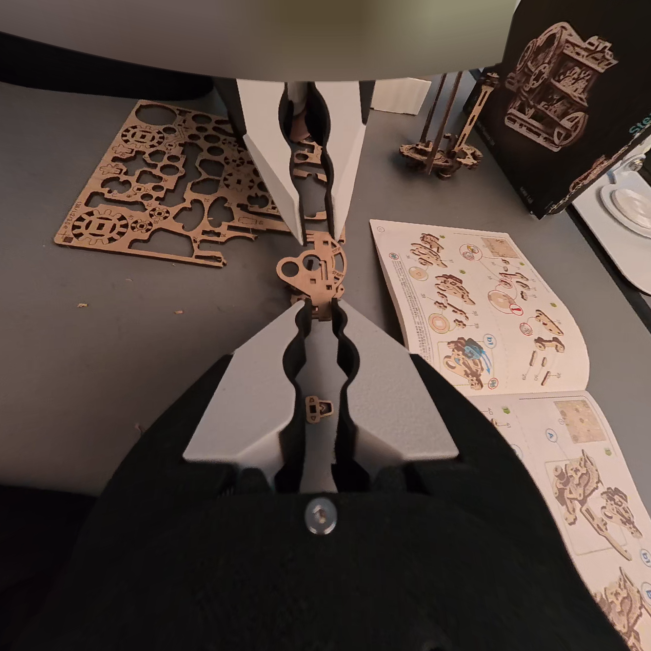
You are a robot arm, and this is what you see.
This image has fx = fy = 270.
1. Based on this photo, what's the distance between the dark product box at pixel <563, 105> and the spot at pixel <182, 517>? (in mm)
389 mm.
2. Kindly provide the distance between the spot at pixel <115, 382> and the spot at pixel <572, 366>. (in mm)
287 mm.
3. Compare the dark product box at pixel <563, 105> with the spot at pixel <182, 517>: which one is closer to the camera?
The spot at pixel <182, 517>.
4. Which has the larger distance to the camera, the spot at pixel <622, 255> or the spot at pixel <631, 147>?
The spot at pixel <622, 255>.
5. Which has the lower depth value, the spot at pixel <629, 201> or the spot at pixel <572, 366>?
The spot at pixel <572, 366>.
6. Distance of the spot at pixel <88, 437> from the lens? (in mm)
128 mm.
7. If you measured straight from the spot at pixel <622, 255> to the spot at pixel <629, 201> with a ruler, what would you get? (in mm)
96 mm.
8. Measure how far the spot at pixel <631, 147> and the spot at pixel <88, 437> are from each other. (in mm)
428 mm.
